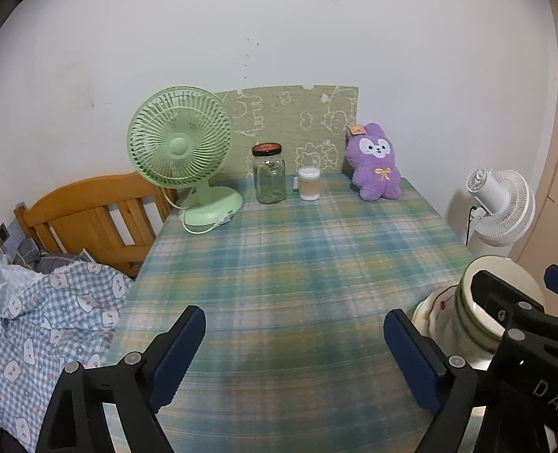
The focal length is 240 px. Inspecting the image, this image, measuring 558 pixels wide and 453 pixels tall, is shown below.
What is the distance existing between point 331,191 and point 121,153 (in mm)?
658

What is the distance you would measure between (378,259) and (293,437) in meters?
0.336

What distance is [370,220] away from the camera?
0.528 m

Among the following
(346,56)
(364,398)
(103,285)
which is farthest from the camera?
(103,285)

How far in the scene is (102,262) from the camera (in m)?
0.846

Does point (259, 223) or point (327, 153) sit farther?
point (327, 153)

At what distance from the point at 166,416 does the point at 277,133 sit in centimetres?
67.8

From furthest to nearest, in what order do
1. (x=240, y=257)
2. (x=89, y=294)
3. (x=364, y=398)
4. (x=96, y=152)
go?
1. (x=89, y=294)
2. (x=96, y=152)
3. (x=240, y=257)
4. (x=364, y=398)

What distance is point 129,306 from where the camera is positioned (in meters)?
0.369

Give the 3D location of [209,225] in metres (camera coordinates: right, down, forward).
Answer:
(-0.164, -0.003, 0.558)

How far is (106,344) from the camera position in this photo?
46.3cm

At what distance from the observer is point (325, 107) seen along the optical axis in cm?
60.8

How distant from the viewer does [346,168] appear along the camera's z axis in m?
0.716

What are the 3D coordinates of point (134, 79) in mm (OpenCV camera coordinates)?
(-417, -423, 510)

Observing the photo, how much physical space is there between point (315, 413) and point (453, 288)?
0.259 m

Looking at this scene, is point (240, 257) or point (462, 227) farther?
point (462, 227)

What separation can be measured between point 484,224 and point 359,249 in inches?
22.75

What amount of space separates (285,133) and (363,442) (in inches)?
27.36

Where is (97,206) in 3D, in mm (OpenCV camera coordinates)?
(-658, -83, 696)

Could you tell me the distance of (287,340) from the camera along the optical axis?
0.310 metres

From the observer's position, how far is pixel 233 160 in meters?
0.688

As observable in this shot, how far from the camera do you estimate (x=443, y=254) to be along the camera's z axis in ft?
1.356

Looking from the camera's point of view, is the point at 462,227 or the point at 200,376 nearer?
the point at 200,376
